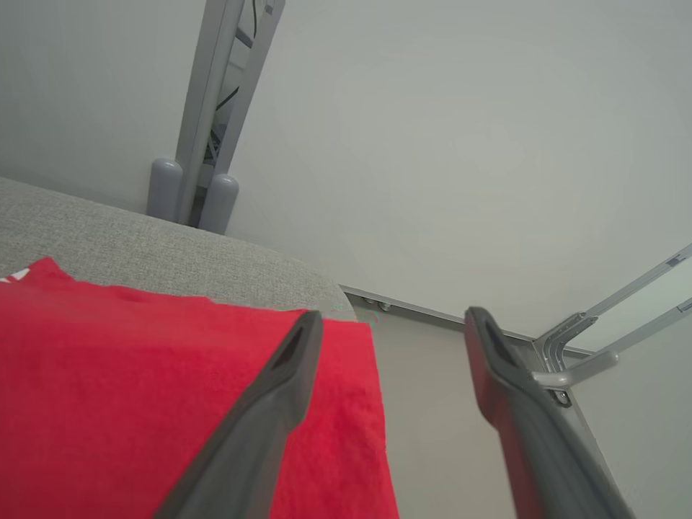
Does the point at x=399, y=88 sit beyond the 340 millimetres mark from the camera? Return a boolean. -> true
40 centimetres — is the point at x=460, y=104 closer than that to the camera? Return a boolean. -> false
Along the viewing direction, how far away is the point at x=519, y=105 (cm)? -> Roughly 49 centimetres from the viewpoint.
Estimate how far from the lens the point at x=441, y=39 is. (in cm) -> The camera is 44 centimetres from the point at x=441, y=39.
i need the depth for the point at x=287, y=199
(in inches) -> I'd estimate 24 inches.
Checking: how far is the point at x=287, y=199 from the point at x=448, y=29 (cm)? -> Somewhere around 33 centimetres.
